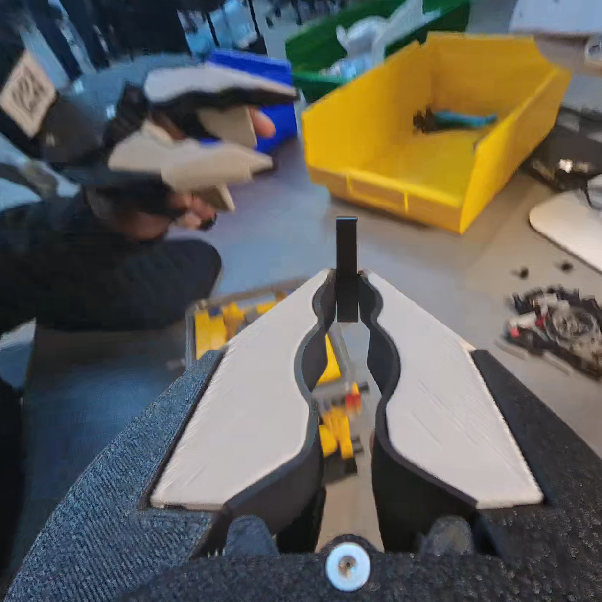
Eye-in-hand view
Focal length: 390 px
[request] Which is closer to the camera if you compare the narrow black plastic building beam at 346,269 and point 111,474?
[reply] Looks like point 111,474.
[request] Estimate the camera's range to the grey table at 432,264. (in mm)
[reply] Roughly 382 millimetres from the viewpoint.
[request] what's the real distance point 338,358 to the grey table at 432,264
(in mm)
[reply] I'd say 218 millimetres.
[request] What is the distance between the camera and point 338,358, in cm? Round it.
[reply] The depth is 21 centimetres.
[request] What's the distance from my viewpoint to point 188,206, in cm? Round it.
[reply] 27 centimetres from the camera.
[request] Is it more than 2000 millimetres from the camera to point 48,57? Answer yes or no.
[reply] yes
